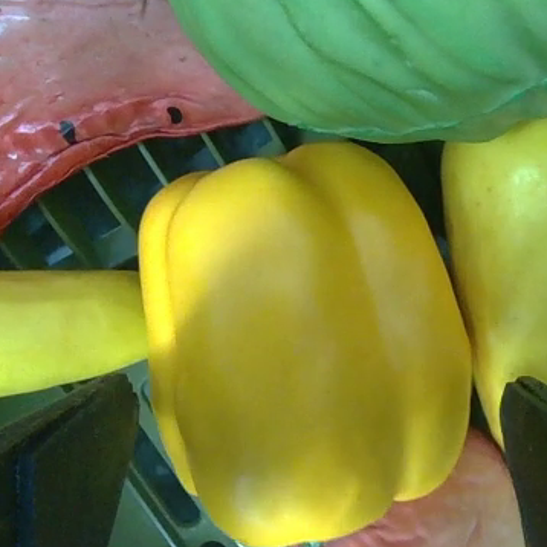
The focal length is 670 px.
Prompt: For my lab report, what is the width of the yellow pepper near (313, 378)?
Response: About 6.7 cm.

Prompt: How far from the camera would you say the yellow pepper near (313, 378) is?
Response: About 12.6 cm.

